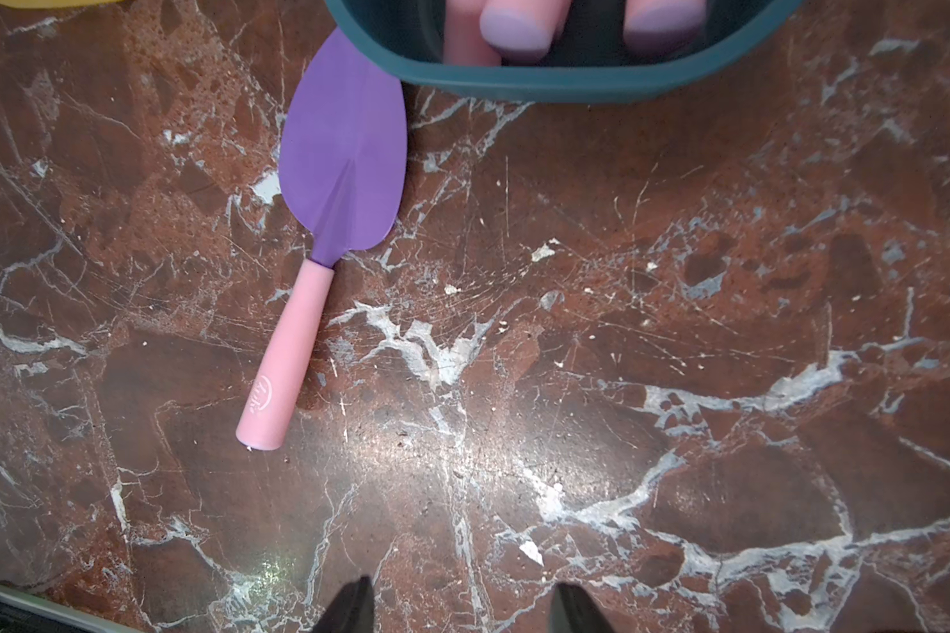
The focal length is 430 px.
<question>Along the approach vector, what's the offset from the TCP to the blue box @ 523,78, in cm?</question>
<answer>About 10.1 centimeters.</answer>
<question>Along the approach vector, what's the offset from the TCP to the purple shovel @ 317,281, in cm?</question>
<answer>About 16.2 centimeters.</answer>
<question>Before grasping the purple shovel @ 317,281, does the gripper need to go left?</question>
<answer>Yes.</answer>
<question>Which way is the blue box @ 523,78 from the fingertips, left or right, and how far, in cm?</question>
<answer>Right: 1.9 centimeters.</answer>
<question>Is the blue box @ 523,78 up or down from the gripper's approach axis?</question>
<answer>Up.</answer>
